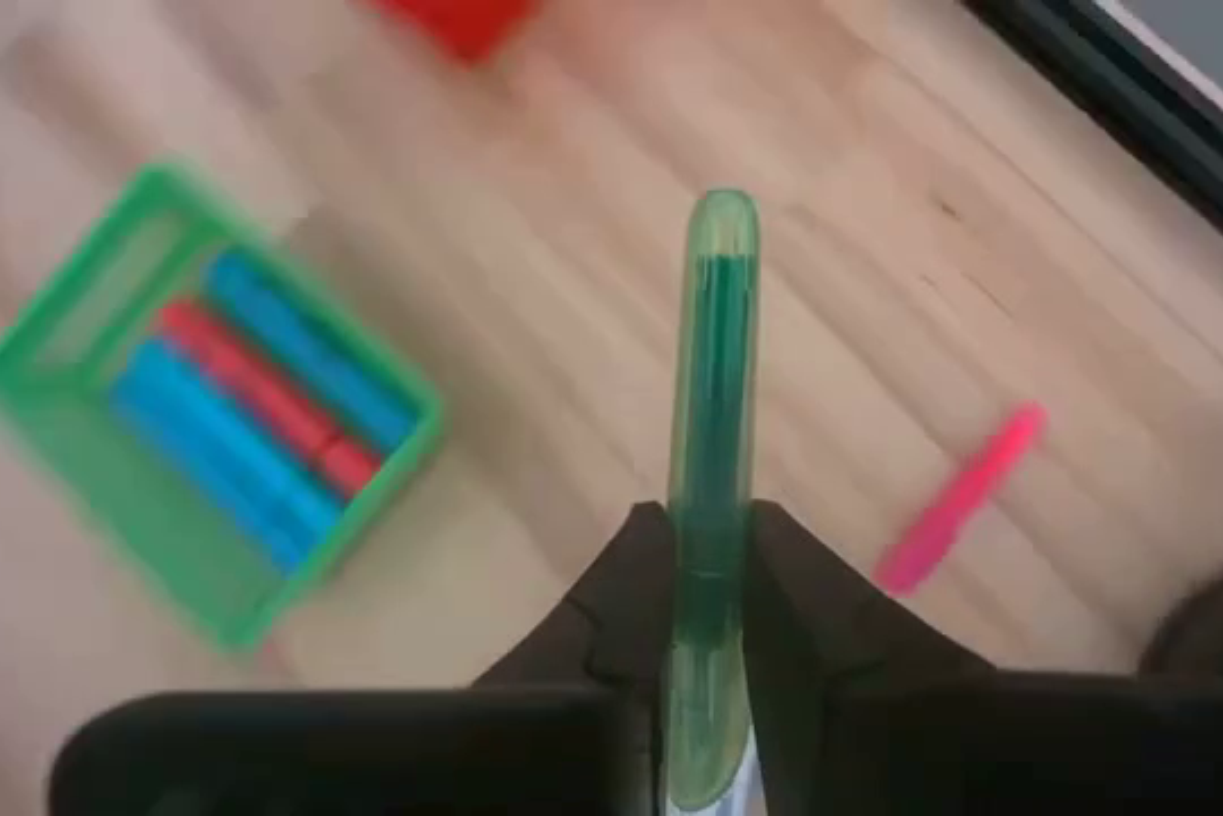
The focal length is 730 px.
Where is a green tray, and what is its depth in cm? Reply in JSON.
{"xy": [46, 341], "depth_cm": 27.7}
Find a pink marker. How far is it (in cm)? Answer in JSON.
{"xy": [963, 499], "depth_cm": 26.8}
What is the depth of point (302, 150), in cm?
32.3
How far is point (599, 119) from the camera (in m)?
0.307
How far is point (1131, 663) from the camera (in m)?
0.259
